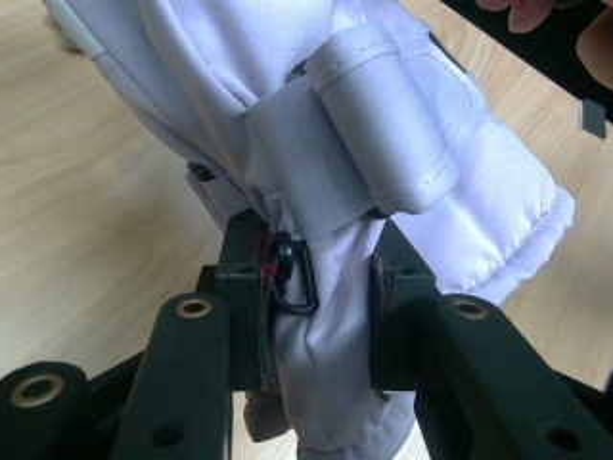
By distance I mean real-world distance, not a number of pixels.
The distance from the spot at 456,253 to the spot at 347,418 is 46 millimetres.
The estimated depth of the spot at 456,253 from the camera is 104 millimetres.
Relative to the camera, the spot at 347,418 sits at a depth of 89 millimetres.
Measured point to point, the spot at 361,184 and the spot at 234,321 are 35 millimetres apart.
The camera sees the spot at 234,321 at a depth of 76 millimetres.
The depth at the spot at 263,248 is 85 millimetres.
